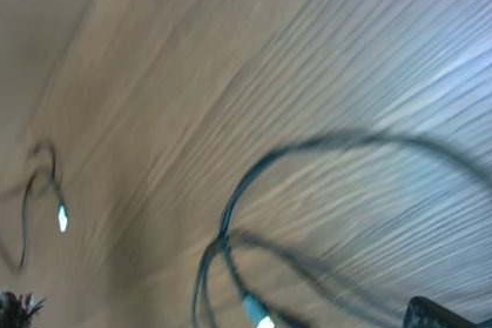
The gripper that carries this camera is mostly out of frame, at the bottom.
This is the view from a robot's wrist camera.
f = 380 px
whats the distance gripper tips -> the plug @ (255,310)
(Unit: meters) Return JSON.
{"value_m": 0.327}
